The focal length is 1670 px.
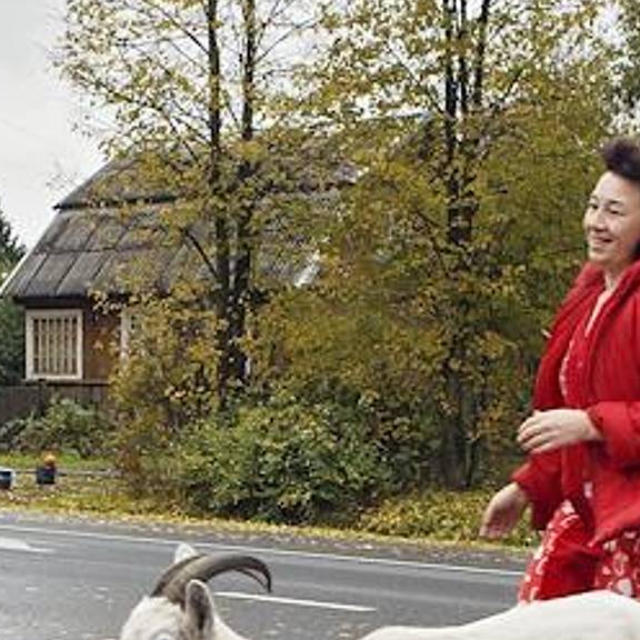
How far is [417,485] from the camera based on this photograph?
23018 mm

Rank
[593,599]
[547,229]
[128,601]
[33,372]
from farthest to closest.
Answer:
[33,372]
[547,229]
[128,601]
[593,599]

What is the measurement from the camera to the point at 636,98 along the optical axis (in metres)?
20.7

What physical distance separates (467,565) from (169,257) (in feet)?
35.4

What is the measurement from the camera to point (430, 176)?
73.1 feet

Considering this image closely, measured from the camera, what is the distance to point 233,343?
24939 mm

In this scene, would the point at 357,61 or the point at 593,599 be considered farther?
the point at 357,61

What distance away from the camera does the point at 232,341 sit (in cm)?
2502

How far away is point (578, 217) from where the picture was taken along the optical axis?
864 inches

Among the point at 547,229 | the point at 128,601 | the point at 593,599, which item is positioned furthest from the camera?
the point at 547,229

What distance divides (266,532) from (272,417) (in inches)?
143

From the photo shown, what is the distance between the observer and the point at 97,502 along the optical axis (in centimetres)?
2405

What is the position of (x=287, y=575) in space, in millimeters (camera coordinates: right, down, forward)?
(-265, 2069, 13525)

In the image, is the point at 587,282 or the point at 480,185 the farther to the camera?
the point at 480,185

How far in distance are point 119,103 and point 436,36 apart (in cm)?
502

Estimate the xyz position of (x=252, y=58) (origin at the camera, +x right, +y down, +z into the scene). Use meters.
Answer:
(-1.02, -3.94, 25.26)

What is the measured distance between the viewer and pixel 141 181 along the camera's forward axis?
81.9ft

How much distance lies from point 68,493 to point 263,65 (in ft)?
23.7

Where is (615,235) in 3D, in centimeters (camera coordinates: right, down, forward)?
(80, -23, 463)

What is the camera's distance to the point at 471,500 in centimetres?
2160

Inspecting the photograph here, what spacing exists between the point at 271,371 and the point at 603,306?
19343 mm

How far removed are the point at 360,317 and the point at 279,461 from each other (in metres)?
2.21

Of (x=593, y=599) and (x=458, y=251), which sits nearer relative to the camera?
(x=593, y=599)
